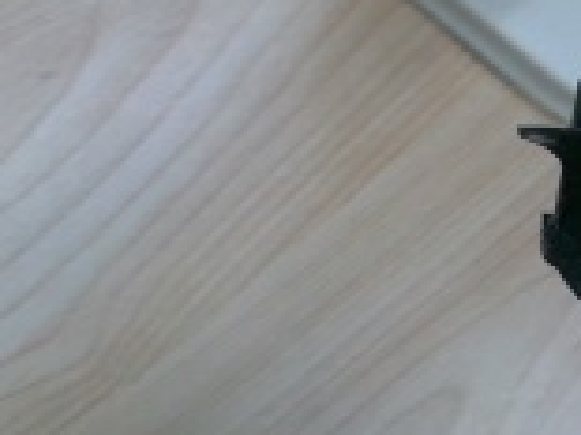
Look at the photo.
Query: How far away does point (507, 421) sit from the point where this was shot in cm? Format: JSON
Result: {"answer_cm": 18.9}
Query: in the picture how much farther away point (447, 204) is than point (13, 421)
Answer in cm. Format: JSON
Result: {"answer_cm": 4.0}
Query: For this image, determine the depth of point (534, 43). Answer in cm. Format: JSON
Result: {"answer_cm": 22.0}
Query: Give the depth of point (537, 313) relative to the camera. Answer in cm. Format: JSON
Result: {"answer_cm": 20.1}
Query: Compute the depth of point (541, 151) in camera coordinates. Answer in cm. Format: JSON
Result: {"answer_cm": 22.0}
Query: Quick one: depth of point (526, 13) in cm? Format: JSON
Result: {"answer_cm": 22.4}
